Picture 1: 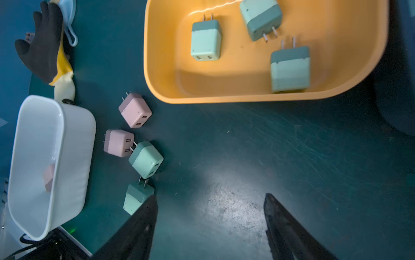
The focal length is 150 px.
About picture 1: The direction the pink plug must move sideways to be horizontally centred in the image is right.
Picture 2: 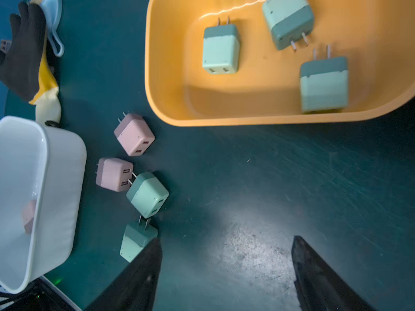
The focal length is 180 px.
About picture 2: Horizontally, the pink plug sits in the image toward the left.
